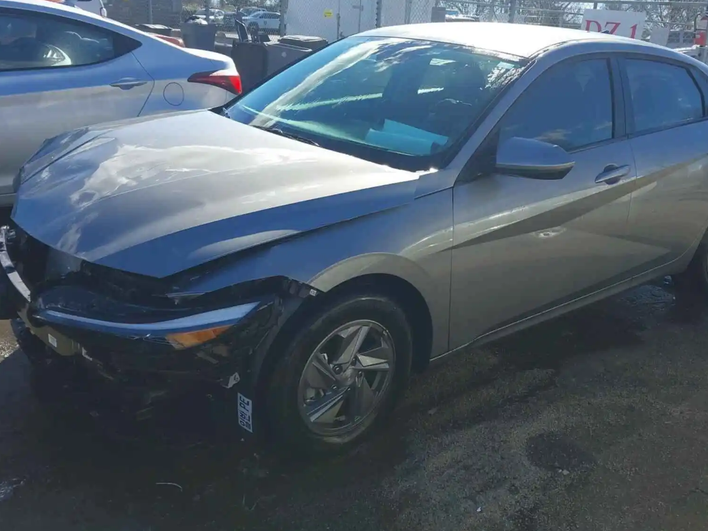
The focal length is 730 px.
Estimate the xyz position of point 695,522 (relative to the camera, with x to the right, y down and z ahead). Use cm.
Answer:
(134, 101, 284)

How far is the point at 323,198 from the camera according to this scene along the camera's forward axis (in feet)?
9.17

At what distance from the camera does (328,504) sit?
279cm

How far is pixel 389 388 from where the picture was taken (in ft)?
10.4

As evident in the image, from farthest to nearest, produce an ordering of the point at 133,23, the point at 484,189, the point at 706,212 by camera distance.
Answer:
the point at 133,23 > the point at 706,212 > the point at 484,189

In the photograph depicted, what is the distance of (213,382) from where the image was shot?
262 centimetres

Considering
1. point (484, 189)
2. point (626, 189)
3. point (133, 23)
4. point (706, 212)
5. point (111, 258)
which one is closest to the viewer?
point (111, 258)

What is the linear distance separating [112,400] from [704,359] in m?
3.34

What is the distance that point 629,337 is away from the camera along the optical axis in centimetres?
448

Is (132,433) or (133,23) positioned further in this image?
(133,23)

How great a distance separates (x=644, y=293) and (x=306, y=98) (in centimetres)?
293

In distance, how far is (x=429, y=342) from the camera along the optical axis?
3222 mm

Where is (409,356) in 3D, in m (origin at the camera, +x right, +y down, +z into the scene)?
(0.24, 0.39, 3.16)

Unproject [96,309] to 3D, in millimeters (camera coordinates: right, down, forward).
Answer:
(-863, 148, 2480)

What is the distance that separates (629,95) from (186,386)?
9.37ft

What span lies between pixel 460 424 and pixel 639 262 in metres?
1.61

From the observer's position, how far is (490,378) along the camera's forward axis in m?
3.85

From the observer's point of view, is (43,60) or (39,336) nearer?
(39,336)

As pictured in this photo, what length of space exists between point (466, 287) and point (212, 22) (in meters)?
17.2

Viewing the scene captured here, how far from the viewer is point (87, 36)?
5332mm

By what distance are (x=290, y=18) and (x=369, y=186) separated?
25145 millimetres

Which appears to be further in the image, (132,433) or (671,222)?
(671,222)

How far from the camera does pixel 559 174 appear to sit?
310cm
